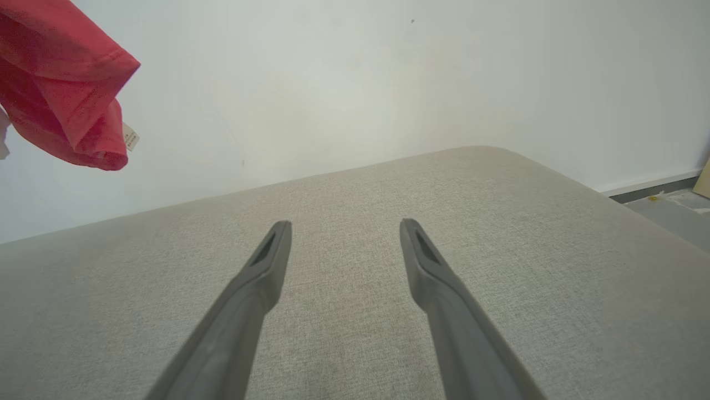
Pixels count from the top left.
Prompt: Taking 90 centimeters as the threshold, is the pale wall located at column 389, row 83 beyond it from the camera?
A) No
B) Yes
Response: A

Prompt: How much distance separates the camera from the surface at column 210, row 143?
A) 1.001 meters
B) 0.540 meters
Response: B

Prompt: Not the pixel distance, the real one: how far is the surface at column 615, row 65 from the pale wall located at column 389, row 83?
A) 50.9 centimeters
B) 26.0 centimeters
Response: A

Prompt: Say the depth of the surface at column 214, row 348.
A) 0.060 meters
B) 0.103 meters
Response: A

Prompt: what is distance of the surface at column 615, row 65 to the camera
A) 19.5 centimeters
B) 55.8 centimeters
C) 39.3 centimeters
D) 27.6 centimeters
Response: B

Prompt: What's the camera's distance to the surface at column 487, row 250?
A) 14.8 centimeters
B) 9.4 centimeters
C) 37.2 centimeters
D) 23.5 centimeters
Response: D

